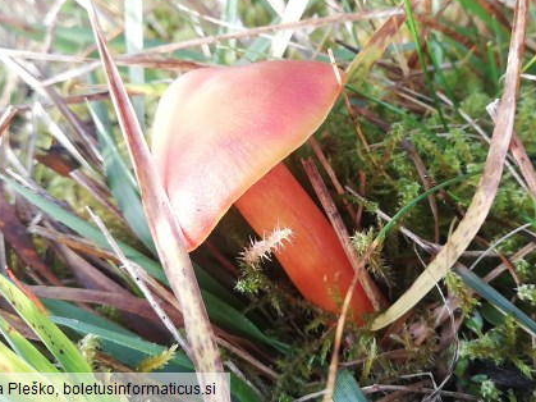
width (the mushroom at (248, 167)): 4.2 centimeters
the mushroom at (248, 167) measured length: 6.0 centimeters
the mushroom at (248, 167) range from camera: 16.7 centimeters
